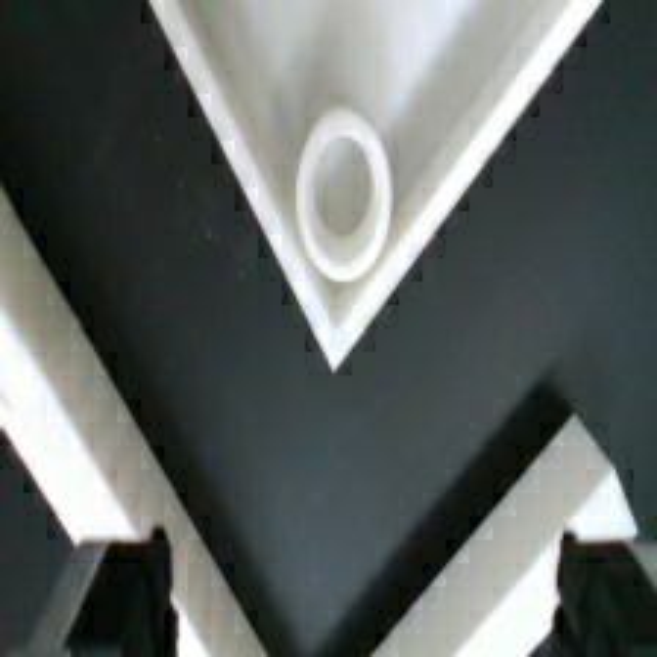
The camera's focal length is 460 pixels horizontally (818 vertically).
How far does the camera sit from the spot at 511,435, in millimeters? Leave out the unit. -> 206
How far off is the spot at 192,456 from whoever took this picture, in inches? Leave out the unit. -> 7.9
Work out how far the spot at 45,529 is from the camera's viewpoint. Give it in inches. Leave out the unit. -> 8.1
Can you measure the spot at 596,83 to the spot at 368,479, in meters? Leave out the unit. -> 0.129
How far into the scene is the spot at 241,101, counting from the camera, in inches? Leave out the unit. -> 6.8
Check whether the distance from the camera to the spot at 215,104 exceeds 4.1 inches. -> Yes.
